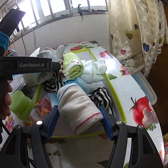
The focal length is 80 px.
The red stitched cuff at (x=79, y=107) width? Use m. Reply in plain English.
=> To fit around the red stitched cuff at (x=79, y=107), the fingers should spread 0.044m.
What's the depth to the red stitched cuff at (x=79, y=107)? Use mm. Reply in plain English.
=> From the lens, the red stitched cuff at (x=79, y=107) is about 95mm away.
